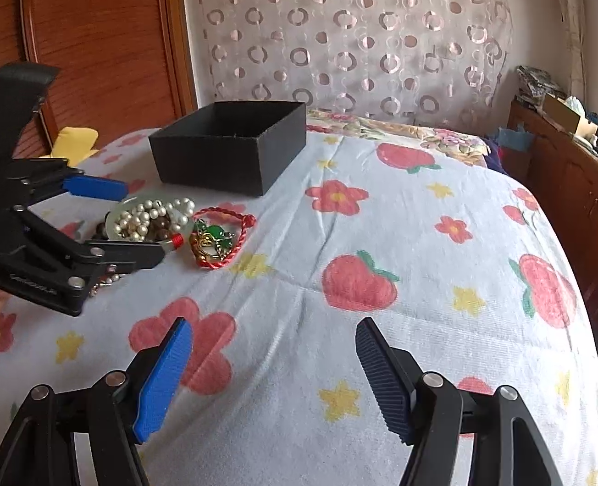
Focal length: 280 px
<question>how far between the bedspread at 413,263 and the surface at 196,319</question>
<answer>14.9 centimeters</answer>
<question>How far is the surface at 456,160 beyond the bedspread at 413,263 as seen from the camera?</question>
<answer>13.8 centimeters</answer>
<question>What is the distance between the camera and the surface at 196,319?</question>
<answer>15.4 centimeters</answer>
